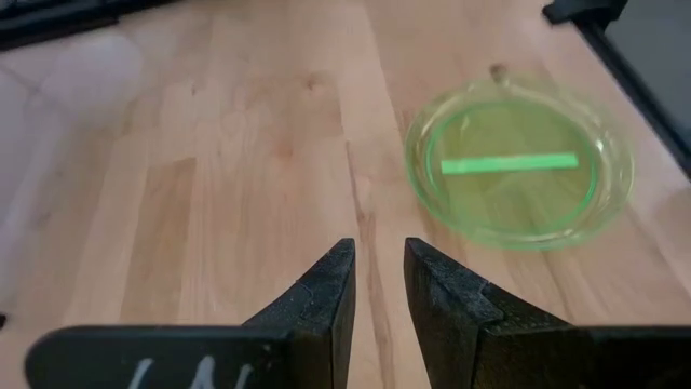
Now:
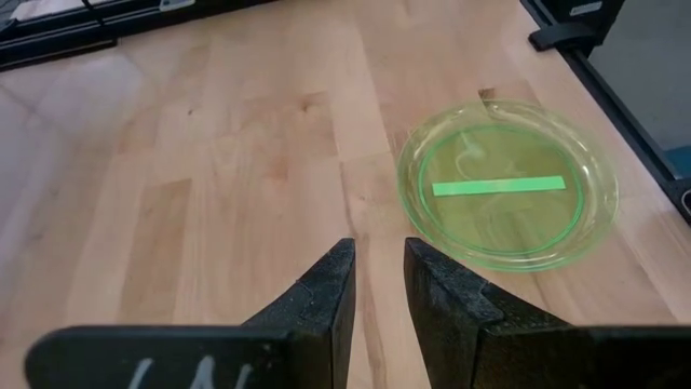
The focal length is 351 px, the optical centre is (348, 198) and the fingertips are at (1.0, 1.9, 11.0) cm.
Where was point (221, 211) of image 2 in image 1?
[227, 188]
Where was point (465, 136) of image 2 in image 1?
[475, 113]
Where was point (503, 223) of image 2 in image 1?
[514, 201]
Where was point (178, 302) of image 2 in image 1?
[184, 284]
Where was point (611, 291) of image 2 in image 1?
[624, 269]
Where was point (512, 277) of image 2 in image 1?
[522, 255]
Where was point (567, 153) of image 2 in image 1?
[581, 131]
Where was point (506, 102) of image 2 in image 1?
[518, 78]
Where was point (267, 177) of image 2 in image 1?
[272, 156]
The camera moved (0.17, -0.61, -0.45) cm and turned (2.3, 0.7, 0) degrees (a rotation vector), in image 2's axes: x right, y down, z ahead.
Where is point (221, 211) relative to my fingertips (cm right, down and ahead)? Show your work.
In image 1: (227, 188)
Lens distortion: small
Without the rotation = (227, 188) rotated by (-2.3, -0.7, 0) degrees = (222, 202)
Disparity in y = 202 - 211 = -9 px, too small to triangulate
Estimated depth ≈ 30.1 cm
Right of the camera = (x - centre x) · depth / focal length = (221 - 348) · 30.1 / 351 = -10.9 cm
Down from the camera = (y - centre y) · depth / focal length = (211 - 198) · 30.1 / 351 = 1.1 cm
Offset = (right, down, depth) - fingertips = (-10.9, 1.1, 30.1) - (1.0, 1.9, 11.0) = (-11.9, -0.8, 19.1) cm
Is that point where the fingertips would close? no
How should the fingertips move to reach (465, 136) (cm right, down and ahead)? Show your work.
In image 1: (475, 113)
Lens distortion: small
Without the rotation = (475, 113) rotated by (-2.3, -0.7, 0) degrees = (469, 128)
Disparity in y = 128 - 136 = -8 px, too small to triangulate
Estimated depth ≈ 30.4 cm
Right of the camera = (x - centre x) · depth / focal length = (465 - 348) · 30.4 / 351 = 10.1 cm
Down from the camera = (y - centre y) · depth / focal length = (136 - 198) · 30.4 / 351 = -5.4 cm
Offset = (right, down, depth) - fingertips = (10.1, -5.4, 30.4) - (1.0, 1.9, 11.0) = (9.1, -7.3, 19.4) cm
Is that point where the fingertips would close? no
